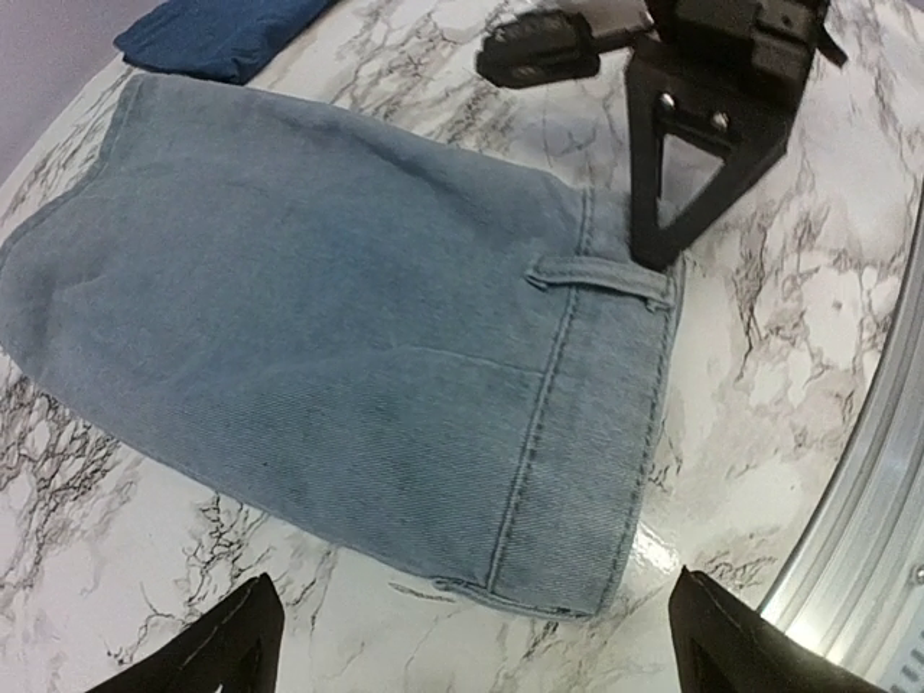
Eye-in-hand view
**Question:** For someone standing in front of the camera and facing it, is the blue garment at (x=207, y=39) to their left or right?
**Answer:** right

**Question:** If this photo were rotated 90 degrees clockwise, would the blue garment at (x=207, y=39) end up nearer the bottom or top?
**Answer:** top

